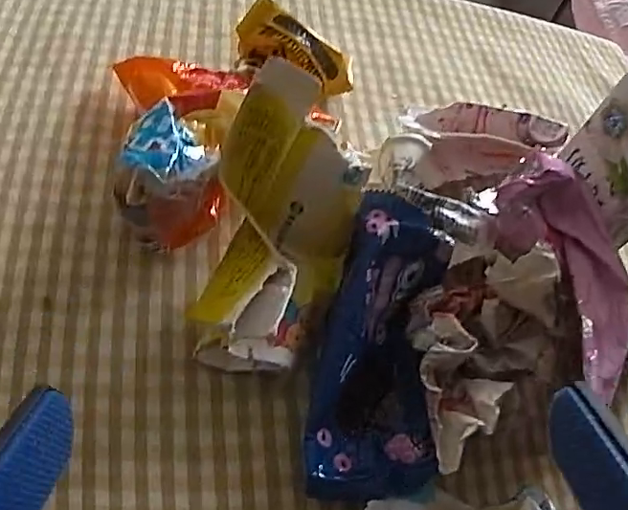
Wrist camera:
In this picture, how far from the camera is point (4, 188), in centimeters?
25.0 cm

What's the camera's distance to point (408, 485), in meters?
0.212 m

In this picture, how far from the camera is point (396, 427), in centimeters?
22.7 cm

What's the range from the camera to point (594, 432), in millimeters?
89 mm

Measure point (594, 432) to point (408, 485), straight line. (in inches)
5.4 in

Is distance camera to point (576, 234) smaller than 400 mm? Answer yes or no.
Yes

